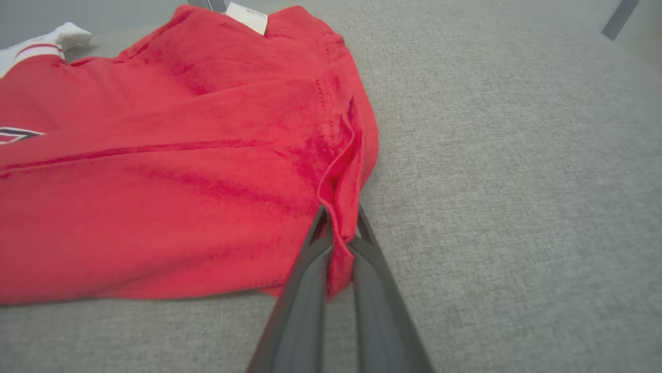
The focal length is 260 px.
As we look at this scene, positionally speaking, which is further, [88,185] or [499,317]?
[88,185]

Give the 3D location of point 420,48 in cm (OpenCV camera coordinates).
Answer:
(6.9, -10.4, 19.1)

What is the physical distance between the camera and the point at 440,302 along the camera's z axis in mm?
96

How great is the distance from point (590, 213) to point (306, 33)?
191mm

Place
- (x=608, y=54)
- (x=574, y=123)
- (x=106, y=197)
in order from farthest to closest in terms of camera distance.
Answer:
(x=608, y=54)
(x=574, y=123)
(x=106, y=197)

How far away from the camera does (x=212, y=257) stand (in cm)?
9.8

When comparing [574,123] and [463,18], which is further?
[463,18]

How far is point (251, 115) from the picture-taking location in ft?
0.437

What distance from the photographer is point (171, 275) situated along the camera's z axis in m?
0.097

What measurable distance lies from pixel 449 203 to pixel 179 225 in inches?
4.68

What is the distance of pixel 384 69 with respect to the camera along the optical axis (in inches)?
6.96

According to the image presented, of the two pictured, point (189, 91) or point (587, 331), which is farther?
point (189, 91)

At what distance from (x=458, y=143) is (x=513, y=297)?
3.04 inches

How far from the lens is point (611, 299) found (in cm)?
9.3

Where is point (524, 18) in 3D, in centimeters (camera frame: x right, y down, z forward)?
(17.8, -15.3, 22.2)

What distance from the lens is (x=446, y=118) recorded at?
14.7 cm

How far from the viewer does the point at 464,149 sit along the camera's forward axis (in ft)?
0.438

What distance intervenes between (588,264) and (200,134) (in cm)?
18.5

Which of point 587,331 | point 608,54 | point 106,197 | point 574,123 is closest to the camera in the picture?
point 587,331

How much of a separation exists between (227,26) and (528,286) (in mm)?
215

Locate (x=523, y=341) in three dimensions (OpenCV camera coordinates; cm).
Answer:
(7.0, 5.6, 8.8)

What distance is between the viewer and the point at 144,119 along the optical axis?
13.4 cm
